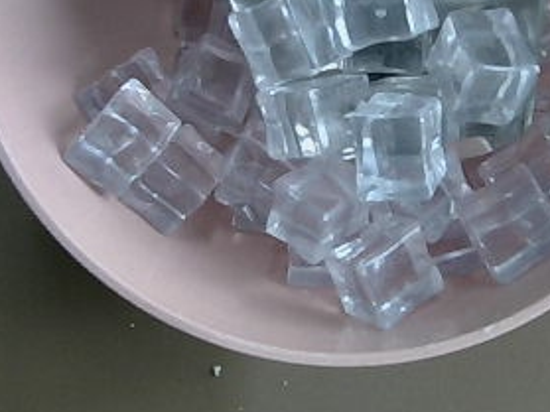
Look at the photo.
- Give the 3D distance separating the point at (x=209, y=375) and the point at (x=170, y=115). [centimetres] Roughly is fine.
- roughly 11 centimetres
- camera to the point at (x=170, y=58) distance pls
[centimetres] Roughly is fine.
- roughly 31 centimetres
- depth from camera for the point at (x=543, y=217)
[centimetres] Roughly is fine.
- roughly 25 centimetres
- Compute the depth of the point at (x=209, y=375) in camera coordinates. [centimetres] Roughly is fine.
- roughly 34 centimetres
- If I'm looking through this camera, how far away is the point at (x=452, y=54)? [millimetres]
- roughly 237 millimetres
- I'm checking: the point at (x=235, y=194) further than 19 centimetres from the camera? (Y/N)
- Y
